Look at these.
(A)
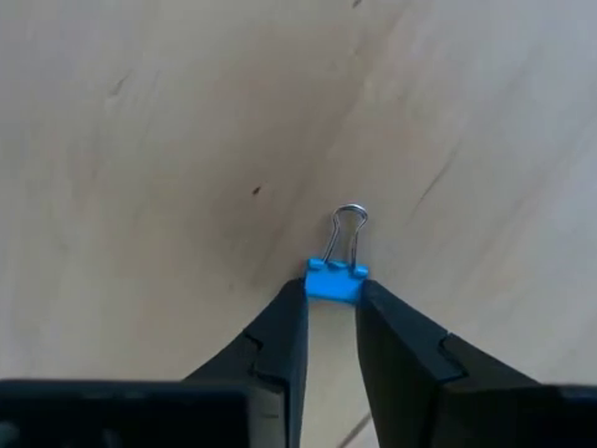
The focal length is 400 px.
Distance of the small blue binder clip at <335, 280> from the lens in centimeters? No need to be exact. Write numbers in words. ten centimetres
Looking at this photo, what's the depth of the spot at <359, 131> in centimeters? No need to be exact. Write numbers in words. nine centimetres
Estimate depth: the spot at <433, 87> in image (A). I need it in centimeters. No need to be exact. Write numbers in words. nine centimetres
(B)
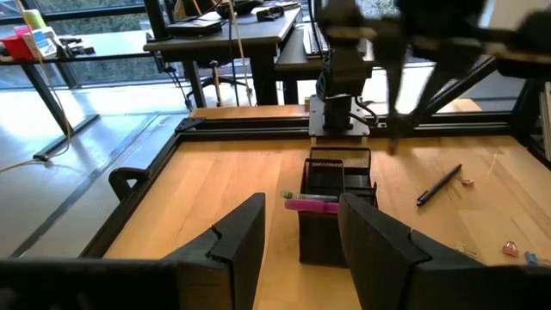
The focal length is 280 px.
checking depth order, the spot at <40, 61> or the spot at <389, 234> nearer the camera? the spot at <389, 234>
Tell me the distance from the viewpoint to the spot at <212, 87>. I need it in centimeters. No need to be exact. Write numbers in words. two hundred seventy-seven centimetres
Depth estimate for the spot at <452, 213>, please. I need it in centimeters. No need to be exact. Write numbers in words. forty-one centimetres
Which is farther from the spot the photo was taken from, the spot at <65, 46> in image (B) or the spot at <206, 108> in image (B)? the spot at <65, 46> in image (B)
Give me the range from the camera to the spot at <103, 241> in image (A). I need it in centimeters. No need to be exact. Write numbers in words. ten centimetres
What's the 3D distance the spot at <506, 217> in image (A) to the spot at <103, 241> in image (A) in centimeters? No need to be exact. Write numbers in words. ten centimetres
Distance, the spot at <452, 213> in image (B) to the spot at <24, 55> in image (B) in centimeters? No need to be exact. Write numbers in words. two hundred forty-three centimetres
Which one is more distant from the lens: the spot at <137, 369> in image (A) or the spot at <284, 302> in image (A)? the spot at <137, 369> in image (A)
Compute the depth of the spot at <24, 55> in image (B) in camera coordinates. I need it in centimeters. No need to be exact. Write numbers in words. one hundred seventy-six centimetres
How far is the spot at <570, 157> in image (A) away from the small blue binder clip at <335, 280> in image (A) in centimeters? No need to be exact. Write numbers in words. six centimetres
